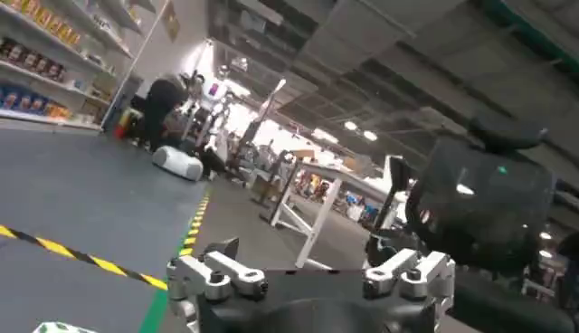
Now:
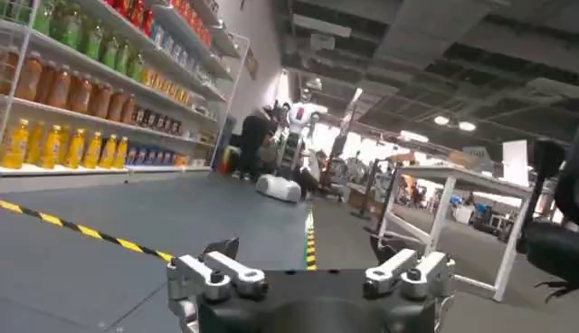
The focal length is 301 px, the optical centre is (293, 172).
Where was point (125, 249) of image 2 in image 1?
out of view
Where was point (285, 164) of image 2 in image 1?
[190, 139]
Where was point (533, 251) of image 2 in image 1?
[371, 252]
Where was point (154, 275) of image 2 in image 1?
out of view
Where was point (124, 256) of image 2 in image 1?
out of view
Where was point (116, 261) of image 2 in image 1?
out of view
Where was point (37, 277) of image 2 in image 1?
out of view
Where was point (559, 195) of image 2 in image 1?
[407, 208]
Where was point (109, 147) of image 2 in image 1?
out of view
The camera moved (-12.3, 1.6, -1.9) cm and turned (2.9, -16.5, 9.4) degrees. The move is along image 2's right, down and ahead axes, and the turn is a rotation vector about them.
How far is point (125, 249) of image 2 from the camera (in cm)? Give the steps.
Match in image 1: out of view, so can't triangulate
Estimated depth ≈ 122.9 cm
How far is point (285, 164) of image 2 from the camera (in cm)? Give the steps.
Match in image 1: (190, 139)
Lens distortion: small
Without the rotation = (190, 139) rotated by (-2.9, 16.5, -9.4) degrees = (278, 165)
Disparity in x = 278 - 285 = -7 px, too small to triangulate
Estimated depth ≈ 462.2 cm
